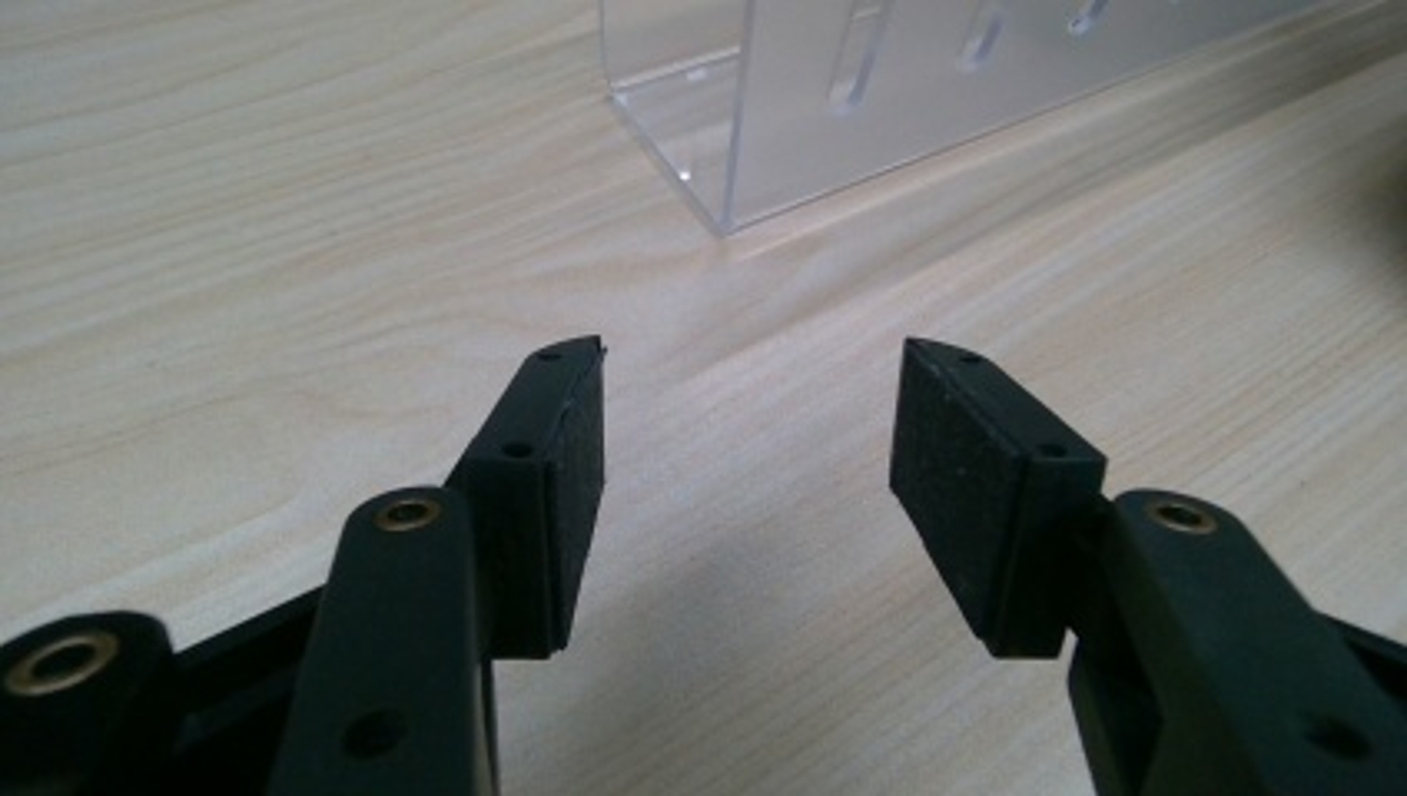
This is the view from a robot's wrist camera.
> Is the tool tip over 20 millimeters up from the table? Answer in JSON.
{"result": true}
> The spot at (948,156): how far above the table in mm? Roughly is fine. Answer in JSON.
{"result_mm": 0}
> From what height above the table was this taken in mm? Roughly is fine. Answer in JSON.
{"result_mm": 129}
